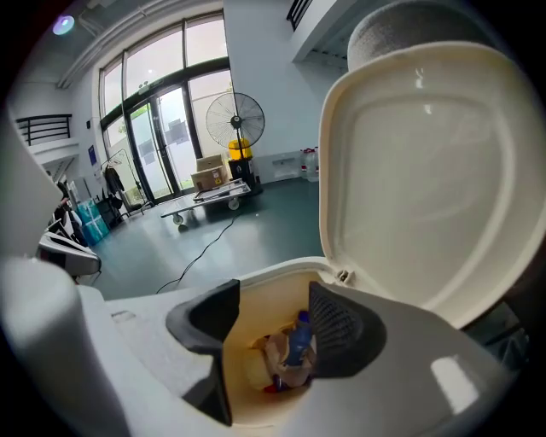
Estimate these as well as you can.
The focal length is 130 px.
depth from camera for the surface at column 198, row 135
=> 214.9 centimeters
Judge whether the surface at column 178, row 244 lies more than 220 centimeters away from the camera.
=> nope
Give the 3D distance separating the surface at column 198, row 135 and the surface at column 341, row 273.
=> 311.1 centimeters
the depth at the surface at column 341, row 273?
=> 17.0 centimeters
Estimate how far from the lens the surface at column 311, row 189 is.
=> 176.5 centimeters
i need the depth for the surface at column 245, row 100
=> 138.8 centimeters
